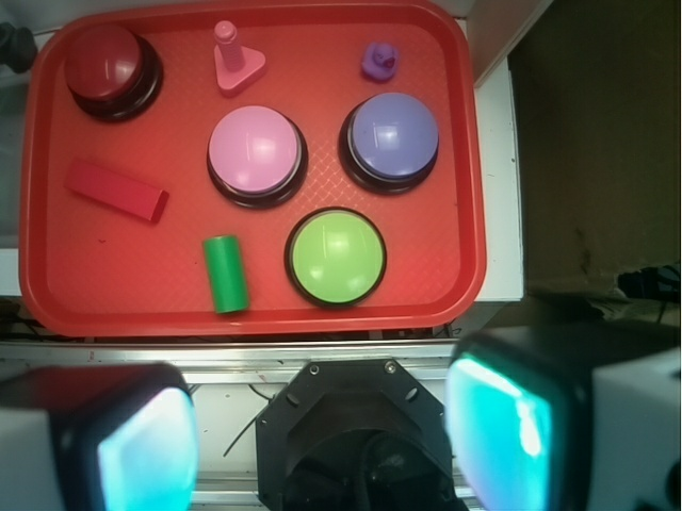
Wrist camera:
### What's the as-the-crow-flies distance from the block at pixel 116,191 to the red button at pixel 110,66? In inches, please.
4.2

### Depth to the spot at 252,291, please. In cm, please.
30.3

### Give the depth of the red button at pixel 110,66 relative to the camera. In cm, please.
28.0

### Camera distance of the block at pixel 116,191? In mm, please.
293

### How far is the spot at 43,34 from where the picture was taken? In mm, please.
312

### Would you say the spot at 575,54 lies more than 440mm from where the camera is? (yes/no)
no

